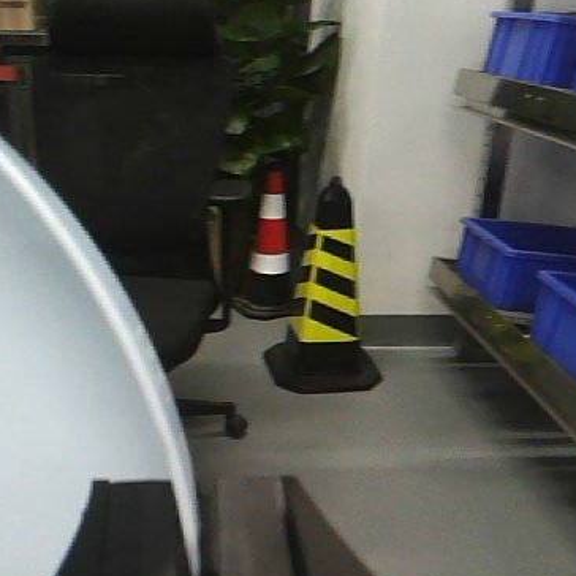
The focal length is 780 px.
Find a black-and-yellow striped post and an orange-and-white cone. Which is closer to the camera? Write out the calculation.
Black-and-yellow striped post: at (320, 356), depth: about 232.1 cm
Orange-and-white cone: at (268, 298), depth: about 277.4 cm
Depths: 232.1 < 277.4
Answer: black-and-yellow striped post
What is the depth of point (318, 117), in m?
2.741
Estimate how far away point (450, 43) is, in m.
2.213
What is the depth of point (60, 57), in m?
1.852
